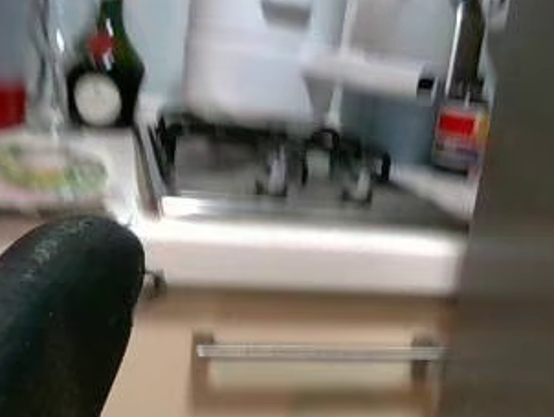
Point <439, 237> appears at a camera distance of 599 mm.
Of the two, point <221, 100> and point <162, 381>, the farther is point <221, 100>.
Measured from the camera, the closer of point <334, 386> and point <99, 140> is point <334, 386>.
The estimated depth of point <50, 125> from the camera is 894 mm.
